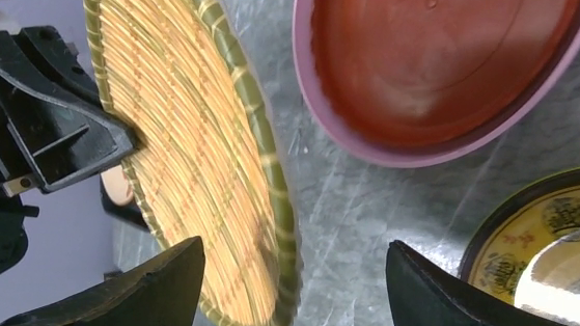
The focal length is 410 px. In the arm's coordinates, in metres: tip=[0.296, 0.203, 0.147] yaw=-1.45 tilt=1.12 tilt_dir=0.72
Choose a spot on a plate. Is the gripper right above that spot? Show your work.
Plate: at (551, 252)
Where the gripper would land: (475, 223)
Error right in the picture: about 0.043 m
Error up in the picture: about -0.010 m
Picture right, in the arm's axes = (cos(yaw), sin(yaw)) = (cos(-1.45), sin(-1.45)) = (0.121, -0.993)
Picture up, in the arm's axes = (-sin(yaw), cos(yaw)) = (0.993, 0.121)
Move = error right * picture right + error up * picture up = 0.043 * (0.121, -0.993) + (-0.010) * (0.993, 0.121) = (-0.005, -0.044) m
New position = tip + move = (0.296, 0.203) + (-0.005, -0.044) = (0.291, 0.159) m
Distance to move = sqrt((-0.005)^2 + (-0.044)^2) = 0.044 m
Lined up (within 0.02 m)? 0.044 >= 0.02, so no
